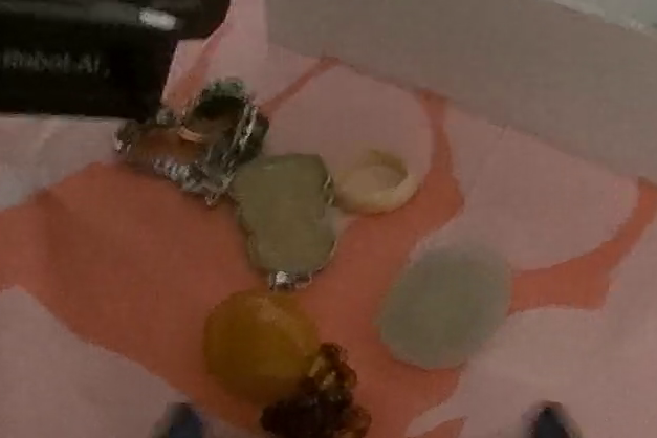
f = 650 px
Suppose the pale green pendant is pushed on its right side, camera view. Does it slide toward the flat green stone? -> no
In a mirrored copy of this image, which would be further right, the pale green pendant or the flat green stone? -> the pale green pendant
